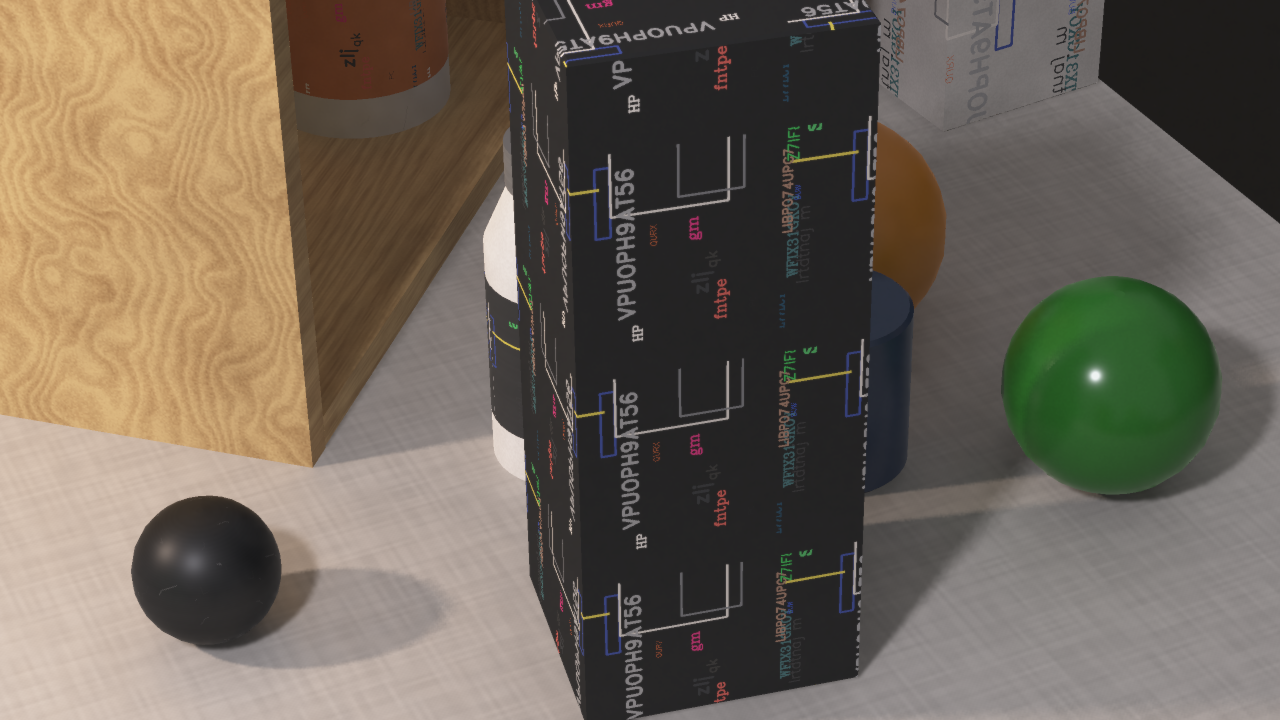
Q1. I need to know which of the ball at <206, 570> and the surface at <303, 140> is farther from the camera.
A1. surface at <303, 140>

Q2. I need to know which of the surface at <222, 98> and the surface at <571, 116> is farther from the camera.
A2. surface at <222, 98>

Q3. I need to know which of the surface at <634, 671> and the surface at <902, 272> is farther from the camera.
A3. surface at <902, 272>

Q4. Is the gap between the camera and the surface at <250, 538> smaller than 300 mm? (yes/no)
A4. No.

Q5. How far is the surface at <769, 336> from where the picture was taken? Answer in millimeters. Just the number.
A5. 728

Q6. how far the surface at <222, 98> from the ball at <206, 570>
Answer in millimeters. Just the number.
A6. 128

